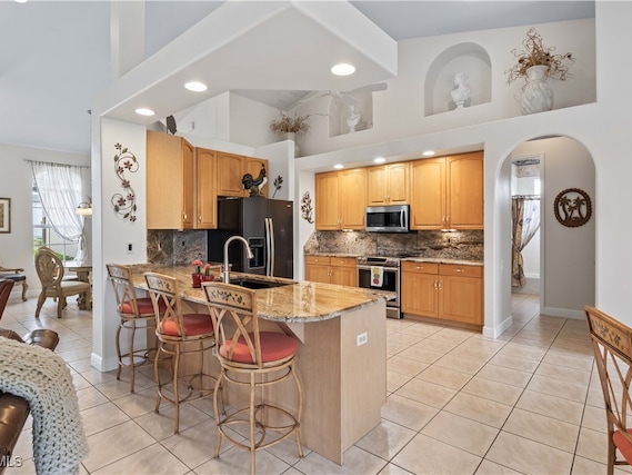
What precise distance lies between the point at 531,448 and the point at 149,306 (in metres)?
2.91

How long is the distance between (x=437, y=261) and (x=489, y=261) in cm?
70

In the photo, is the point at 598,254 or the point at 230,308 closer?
the point at 230,308

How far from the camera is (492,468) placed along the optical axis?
2041 millimetres

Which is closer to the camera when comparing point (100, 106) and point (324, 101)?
point (100, 106)

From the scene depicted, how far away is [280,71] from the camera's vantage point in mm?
2380

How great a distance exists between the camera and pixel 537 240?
797 cm

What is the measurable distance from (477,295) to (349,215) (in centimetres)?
234

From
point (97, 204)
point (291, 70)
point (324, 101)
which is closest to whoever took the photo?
point (291, 70)

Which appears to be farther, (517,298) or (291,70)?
(517,298)

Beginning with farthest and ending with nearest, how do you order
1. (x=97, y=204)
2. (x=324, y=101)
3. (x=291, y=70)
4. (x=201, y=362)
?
(x=324, y=101) > (x=97, y=204) > (x=201, y=362) > (x=291, y=70)

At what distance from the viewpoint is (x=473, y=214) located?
4861 mm

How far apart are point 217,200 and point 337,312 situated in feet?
11.2

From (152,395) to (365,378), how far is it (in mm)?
1817

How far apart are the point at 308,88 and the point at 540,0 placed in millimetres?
3508

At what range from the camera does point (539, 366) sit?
3568 millimetres

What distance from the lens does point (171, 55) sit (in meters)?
2.42

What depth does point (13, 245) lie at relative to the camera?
689 cm

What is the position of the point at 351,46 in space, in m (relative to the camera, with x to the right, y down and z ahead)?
(0.20, -1.08, 2.03)

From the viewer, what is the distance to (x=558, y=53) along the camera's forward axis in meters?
4.69

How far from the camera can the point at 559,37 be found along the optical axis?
468cm

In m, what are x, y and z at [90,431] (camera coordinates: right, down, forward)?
(-1.52, 1.30, 2.34)

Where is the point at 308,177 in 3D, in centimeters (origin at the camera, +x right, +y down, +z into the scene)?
(-15, -108, 639)
